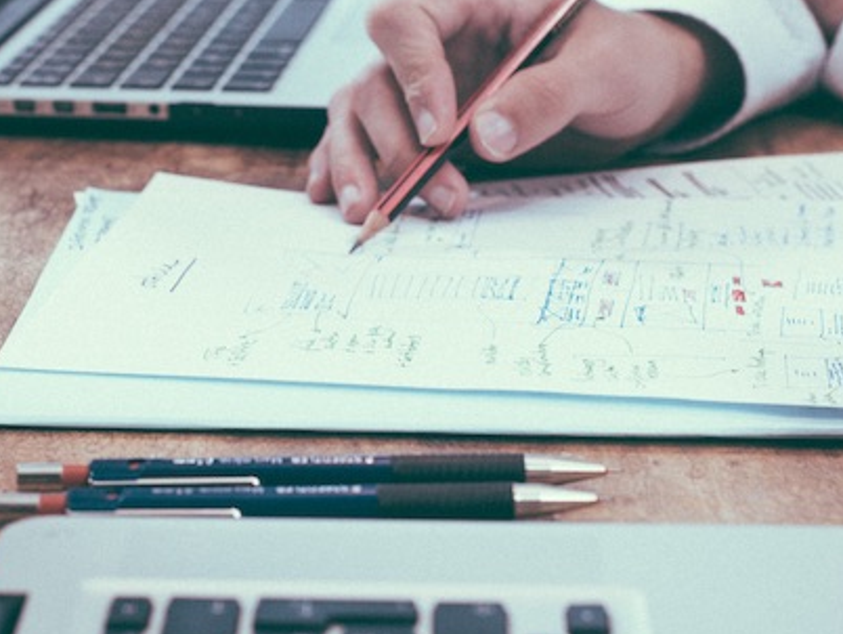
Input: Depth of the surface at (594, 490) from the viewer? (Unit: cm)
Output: 34.6 centimetres
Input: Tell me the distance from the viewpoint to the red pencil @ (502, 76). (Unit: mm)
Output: 456 millimetres
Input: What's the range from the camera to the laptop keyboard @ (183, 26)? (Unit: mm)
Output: 584 millimetres
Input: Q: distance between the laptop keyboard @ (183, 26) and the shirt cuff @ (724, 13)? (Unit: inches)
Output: 8.5 inches
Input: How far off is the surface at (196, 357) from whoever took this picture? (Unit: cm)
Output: 38.3 centimetres
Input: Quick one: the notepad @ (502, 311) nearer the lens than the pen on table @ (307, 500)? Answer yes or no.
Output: no
